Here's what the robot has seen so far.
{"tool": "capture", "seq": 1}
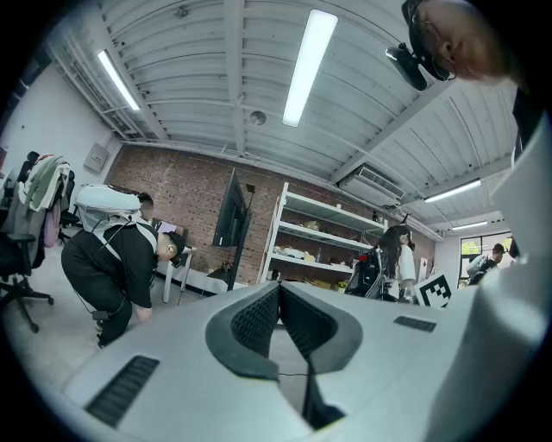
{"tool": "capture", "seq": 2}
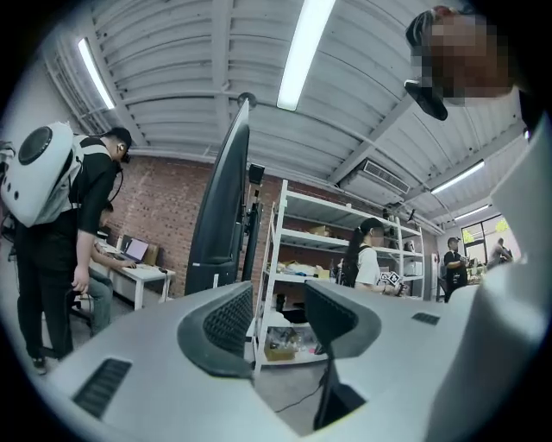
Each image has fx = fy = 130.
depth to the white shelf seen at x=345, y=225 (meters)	2.0
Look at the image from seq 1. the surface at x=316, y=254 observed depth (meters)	2.3
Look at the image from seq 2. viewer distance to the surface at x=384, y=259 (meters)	2.1
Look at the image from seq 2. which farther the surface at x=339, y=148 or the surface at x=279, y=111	surface at x=339, y=148
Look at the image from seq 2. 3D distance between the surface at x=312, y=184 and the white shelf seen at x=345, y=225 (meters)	0.9
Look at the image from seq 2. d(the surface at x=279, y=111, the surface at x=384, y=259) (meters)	3.1
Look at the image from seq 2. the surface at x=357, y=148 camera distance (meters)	1.7
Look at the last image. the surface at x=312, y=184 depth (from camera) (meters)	2.2
